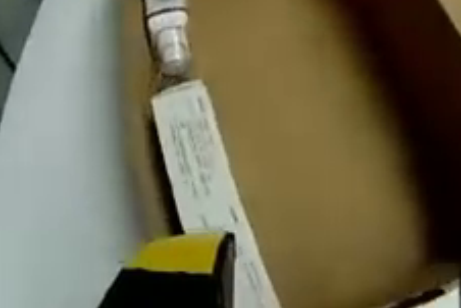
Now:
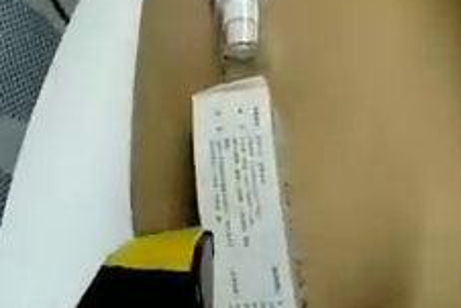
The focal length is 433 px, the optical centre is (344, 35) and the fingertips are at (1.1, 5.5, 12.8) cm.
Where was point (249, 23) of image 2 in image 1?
[180, 46]
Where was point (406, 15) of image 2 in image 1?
[299, 33]
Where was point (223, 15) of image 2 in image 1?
[158, 41]
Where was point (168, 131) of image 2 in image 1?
[142, 119]
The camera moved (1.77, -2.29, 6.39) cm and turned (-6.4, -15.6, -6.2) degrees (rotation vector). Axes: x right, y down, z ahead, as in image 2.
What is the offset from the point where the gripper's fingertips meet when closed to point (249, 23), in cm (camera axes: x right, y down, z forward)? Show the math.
In image 1: (180, 46)
Lens distortion: too large to triangulate
Estimated depth ≈ 20.5 cm
Right of the camera = (x − centre x) × depth / focal length = (249 − 344) × 20.5 / 433 = -4.5 cm
Down from the camera = (y − centre y) × depth / focal length = (23 − 35) × 20.5 / 433 = -0.6 cm
Offset = (right, down, depth) − fingertips = (-4.5, -0.6, 20.5) − (1.1, 5.5, 12.8) = (-5.6, -6.1, 7.7) cm
Would closing now pinch that exact spot? no
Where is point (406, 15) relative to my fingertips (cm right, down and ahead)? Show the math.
In image 1: (299, 33)
Lens distortion: small
With the camera's turn undone = (299, 33) rotated by (6.4, 15.6, 6.2) degrees = (421, -15)
Parallax in y = -15 − 15 = -30 px
Pixels from centre = -15 − 35 = -50 px
Depth = (focal length × move down − pixels from centre × move ahead) / parallax = (433 × (-2.29) − (-50) × 6.39) / (-30) = (-991.57 − (-319.5)) / (-30) = -672.07 / (-30) = 22.4 cm
Right of the camera = (x − centre x) × depth / focal length = (406 − 344) × 22.4 / 433 = 3.2 cm
Down from the camera = (y − centre y) × depth / focal length = (15 − 35) × 22.4 / 433 = -1.0 cm
Offset = (right, down, depth) − fingertips = (3.2, -1.0, 22.4) − (1.1, 5.5, 12.8) = (2.1, -6.5, 9.6) cm
Would closing now pinch that exact spot? no
